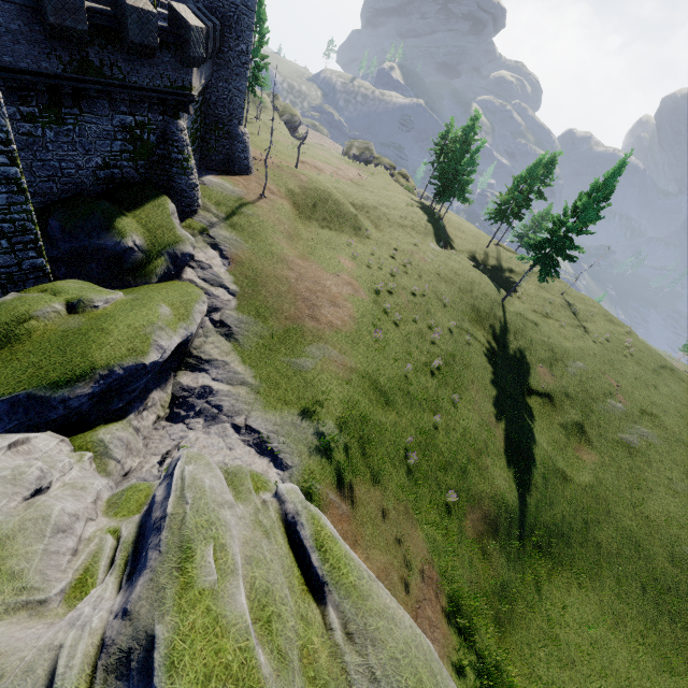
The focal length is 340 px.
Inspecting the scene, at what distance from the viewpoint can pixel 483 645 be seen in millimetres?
14469

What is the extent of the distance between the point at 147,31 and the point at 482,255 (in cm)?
4375

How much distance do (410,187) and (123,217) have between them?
4918cm

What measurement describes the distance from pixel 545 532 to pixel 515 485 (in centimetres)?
348

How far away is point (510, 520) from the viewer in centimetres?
2058

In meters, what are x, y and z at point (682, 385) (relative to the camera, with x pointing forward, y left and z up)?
(38.47, -37.81, -4.63)

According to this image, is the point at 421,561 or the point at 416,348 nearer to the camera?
the point at 421,561

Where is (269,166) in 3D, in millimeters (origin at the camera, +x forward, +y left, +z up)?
(34188, 7425, 17681)

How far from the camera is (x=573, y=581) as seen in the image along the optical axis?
21.1 metres

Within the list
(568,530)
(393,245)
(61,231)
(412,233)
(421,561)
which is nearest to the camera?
(421,561)

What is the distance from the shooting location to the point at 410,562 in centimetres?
1449

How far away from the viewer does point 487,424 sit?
24500 mm

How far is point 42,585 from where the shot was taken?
16.9ft

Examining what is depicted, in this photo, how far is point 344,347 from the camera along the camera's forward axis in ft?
62.4

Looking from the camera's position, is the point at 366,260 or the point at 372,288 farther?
the point at 366,260

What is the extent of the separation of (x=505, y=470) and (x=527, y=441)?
4.04m

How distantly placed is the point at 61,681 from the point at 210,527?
1929mm

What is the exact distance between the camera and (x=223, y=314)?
1905 cm

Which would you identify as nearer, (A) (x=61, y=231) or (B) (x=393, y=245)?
(A) (x=61, y=231)

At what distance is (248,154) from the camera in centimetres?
2975

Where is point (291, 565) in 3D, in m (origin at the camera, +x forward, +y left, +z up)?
(5.24, 0.79, -3.38)

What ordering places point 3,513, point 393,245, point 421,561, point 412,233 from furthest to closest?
point 412,233
point 393,245
point 421,561
point 3,513

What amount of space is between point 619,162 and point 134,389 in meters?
36.7
